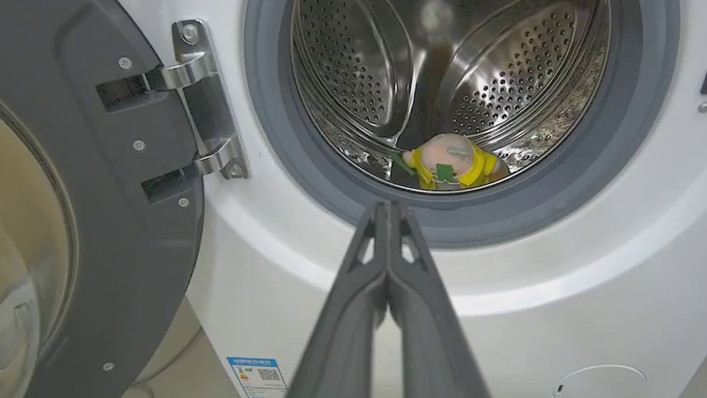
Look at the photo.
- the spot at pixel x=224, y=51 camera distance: 13 in
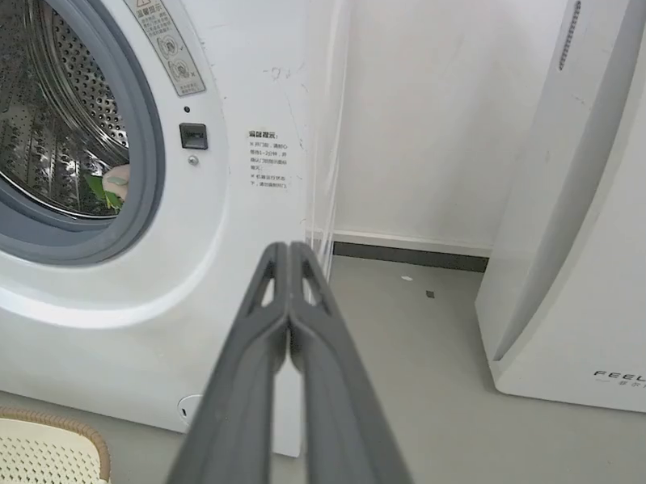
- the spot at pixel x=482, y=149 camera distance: 32 in
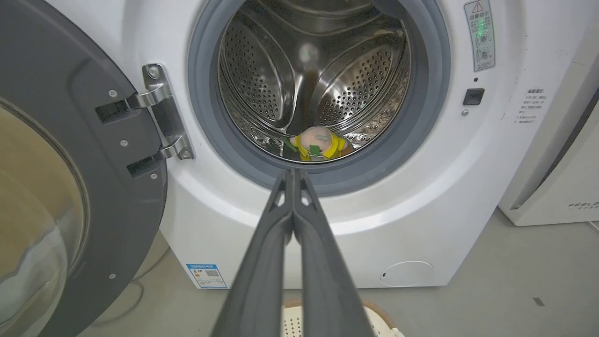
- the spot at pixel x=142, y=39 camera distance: 11 in
